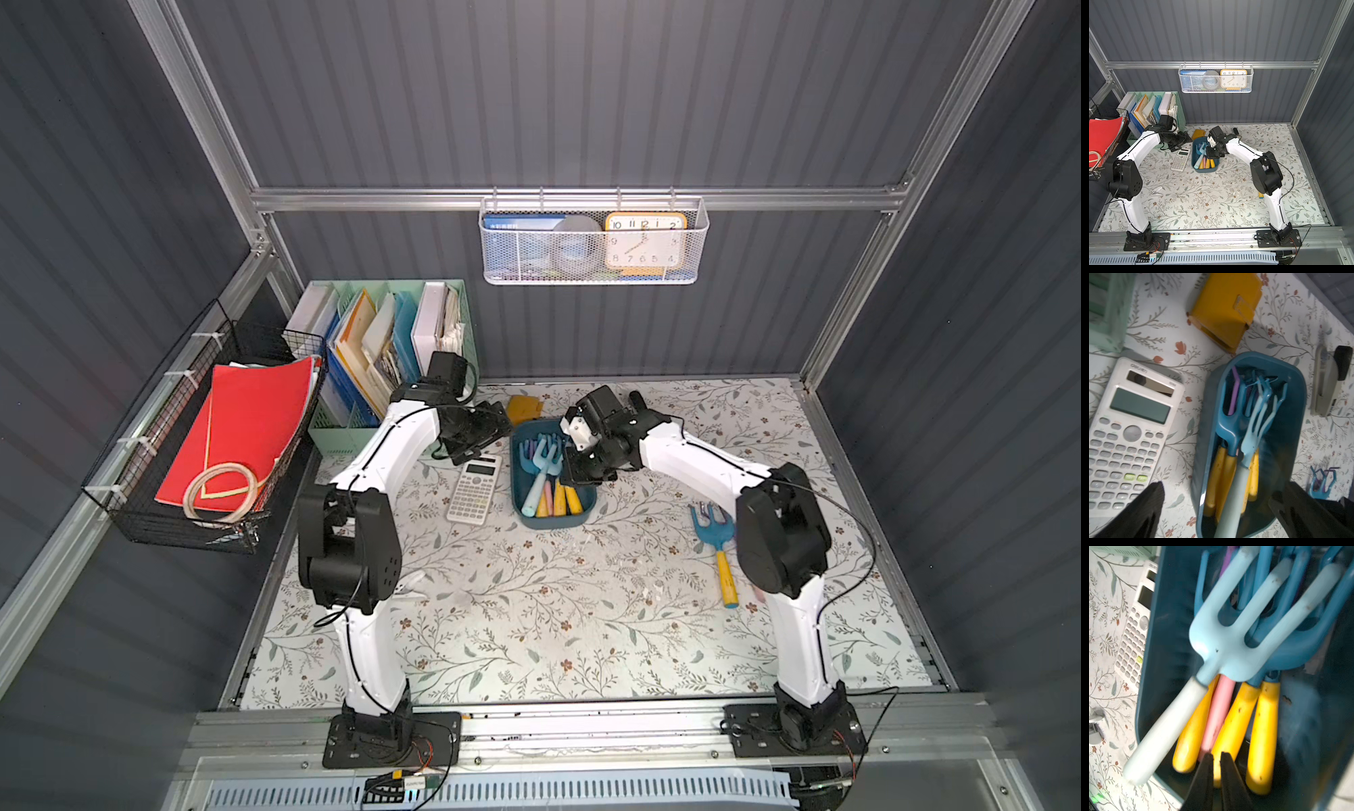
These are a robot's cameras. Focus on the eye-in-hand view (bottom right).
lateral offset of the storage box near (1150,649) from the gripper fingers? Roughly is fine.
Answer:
7cm to the left, approximately.
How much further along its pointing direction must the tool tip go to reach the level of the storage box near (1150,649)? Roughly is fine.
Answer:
That'd be 7cm.
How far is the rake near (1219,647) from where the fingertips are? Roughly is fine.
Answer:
The fingertips are 7cm from the rake near (1219,647).
